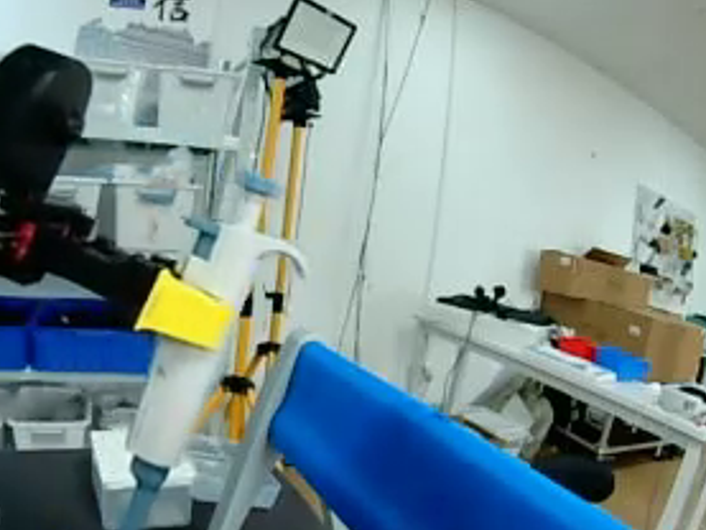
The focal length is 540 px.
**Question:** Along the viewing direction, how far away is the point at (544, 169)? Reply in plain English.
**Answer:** 3.32 m from the camera.

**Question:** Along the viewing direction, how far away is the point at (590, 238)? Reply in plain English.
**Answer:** 3.61 m from the camera.

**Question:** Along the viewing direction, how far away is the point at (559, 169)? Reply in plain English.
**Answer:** 3.39 m from the camera.

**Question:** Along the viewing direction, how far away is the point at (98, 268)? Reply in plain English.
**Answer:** 0.20 m from the camera.

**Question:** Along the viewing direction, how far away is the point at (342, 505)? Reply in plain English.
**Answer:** 0.24 m from the camera.

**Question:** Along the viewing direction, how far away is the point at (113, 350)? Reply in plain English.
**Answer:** 1.63 m from the camera.

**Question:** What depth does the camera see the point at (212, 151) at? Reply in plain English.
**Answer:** 2.14 m from the camera.

